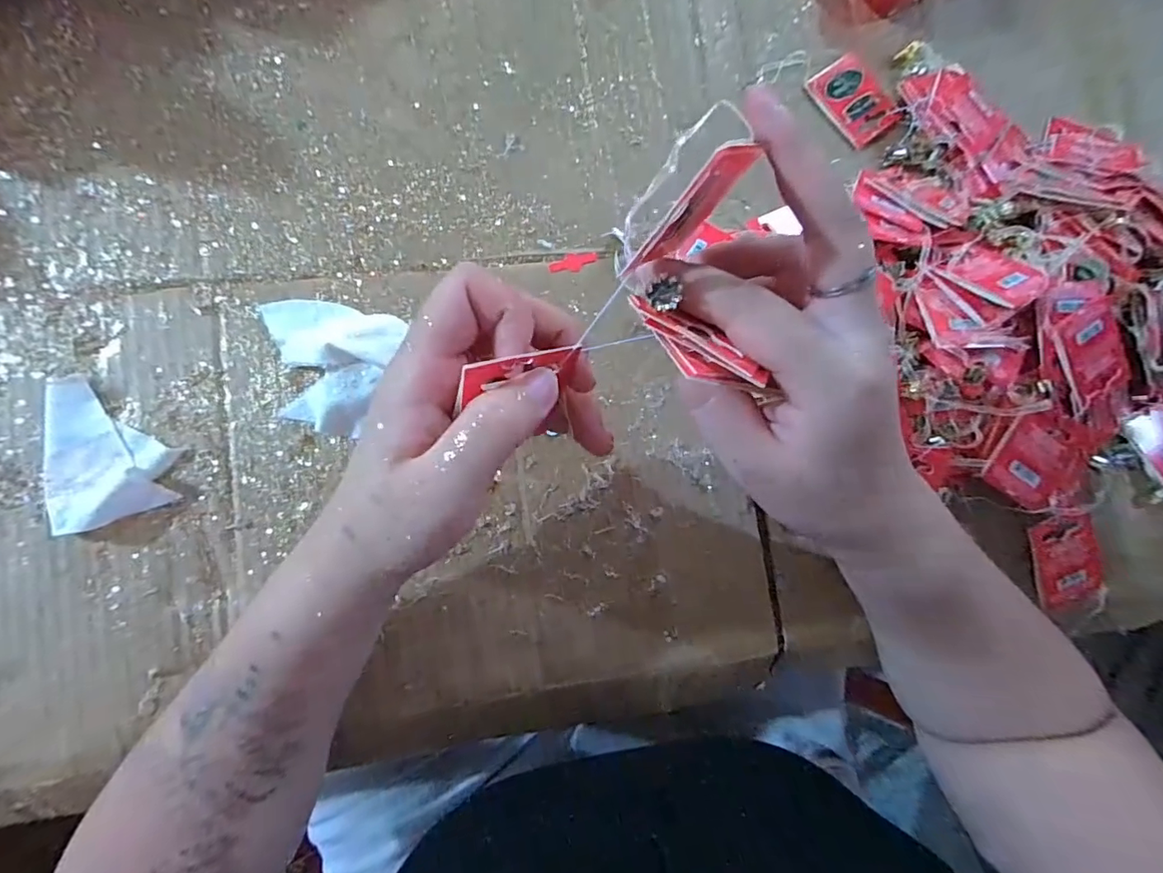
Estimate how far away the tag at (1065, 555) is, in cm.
32.8
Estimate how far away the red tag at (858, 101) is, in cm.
35.8
